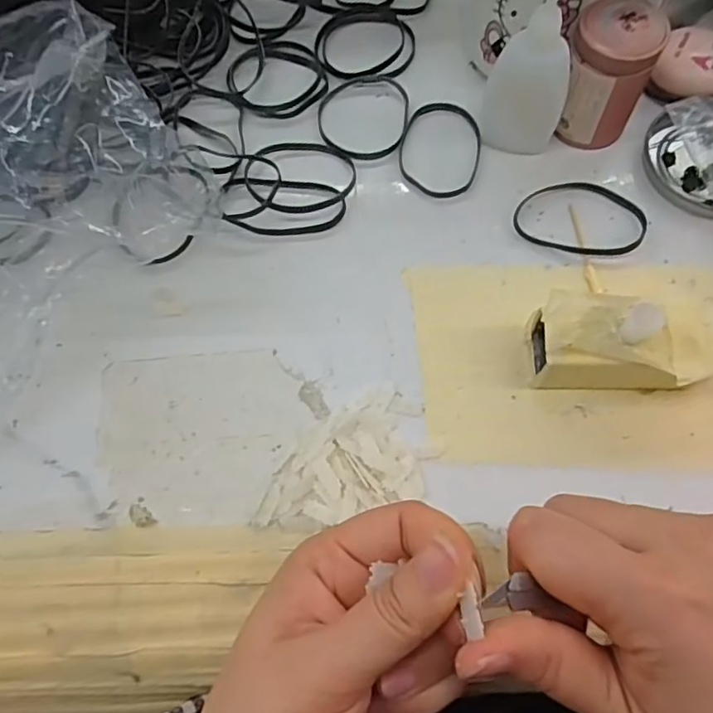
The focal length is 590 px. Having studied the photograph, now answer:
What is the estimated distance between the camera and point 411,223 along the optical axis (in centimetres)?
33.7

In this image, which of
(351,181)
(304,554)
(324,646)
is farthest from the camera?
(351,181)

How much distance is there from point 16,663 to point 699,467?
1.036 ft

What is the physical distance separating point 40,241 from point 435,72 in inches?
10.53

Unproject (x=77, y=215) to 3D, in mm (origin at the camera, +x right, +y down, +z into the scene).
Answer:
(-160, -80, 340)

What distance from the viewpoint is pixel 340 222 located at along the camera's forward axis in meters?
0.337

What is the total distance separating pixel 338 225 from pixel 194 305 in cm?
9.2

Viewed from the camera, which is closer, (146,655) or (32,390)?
(146,655)

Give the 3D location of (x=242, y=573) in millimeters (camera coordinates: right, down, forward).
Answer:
(-50, 95, 261)

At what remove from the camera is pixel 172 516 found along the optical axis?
279 millimetres

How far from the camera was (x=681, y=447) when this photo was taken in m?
0.283

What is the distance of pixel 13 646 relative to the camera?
0.253 m

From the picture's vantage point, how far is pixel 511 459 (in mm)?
282

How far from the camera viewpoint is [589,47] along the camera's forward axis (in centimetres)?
30.4

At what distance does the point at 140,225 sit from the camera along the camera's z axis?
0.339 meters

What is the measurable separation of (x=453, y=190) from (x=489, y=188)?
2.1cm

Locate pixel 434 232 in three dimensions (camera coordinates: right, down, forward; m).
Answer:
(0.044, -0.070, 0.334)

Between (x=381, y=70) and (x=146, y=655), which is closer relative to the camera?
(x=146, y=655)

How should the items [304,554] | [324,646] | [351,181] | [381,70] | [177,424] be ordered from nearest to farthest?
1. [324,646]
2. [304,554]
3. [177,424]
4. [351,181]
5. [381,70]

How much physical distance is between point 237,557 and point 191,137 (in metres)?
0.252

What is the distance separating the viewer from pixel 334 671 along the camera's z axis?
6.78 inches

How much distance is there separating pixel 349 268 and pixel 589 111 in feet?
0.521

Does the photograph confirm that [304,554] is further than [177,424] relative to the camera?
No
